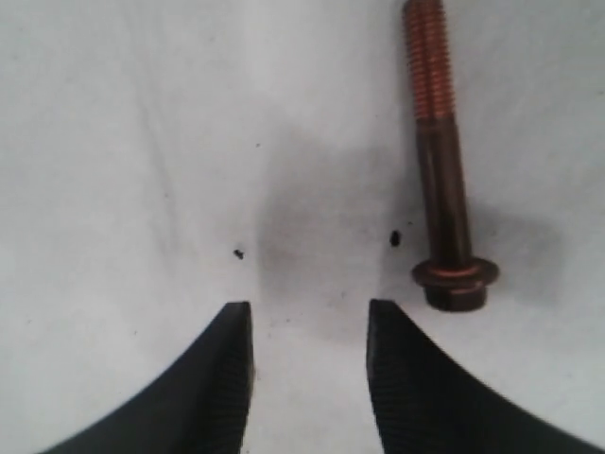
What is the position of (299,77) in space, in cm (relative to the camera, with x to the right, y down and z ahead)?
(-0.1, -3.5, 12.7)

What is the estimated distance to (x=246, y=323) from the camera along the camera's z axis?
0.345 ft

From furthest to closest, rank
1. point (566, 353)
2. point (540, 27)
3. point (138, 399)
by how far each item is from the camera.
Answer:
1. point (566, 353)
2. point (540, 27)
3. point (138, 399)

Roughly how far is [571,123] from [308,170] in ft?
0.228

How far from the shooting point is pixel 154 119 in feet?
0.442

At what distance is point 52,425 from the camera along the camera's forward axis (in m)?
0.170

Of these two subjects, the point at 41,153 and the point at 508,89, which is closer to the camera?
the point at 508,89

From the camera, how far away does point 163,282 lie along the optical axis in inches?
5.85

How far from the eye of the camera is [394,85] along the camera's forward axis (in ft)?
0.407

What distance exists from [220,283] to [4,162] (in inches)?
2.98

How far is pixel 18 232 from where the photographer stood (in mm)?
150

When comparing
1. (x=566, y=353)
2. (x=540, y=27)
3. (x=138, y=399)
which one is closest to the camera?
(x=138, y=399)

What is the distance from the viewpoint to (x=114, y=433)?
0.065 m

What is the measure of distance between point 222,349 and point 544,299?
0.095 m

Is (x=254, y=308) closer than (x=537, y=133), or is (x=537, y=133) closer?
(x=537, y=133)

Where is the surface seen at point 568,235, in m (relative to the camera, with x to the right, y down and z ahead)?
(0.073, 0.008, 0.129)

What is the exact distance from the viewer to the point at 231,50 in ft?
0.417

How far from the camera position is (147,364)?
0.517ft

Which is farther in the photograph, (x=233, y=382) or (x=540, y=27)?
(x=540, y=27)

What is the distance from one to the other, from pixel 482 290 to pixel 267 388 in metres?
0.076

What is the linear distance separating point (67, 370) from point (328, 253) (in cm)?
10.1

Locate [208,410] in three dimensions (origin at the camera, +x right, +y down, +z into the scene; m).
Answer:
(-0.015, 0.032, 0.073)

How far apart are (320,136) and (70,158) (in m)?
0.076
